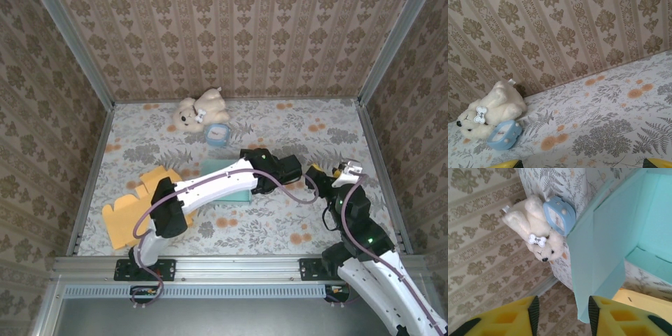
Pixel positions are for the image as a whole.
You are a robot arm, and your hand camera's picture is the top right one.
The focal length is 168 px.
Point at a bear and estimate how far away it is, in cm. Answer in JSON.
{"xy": [492, 109], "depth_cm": 53.9}
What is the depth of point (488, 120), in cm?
54.7
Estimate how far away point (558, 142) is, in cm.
45.0
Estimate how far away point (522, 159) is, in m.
0.45
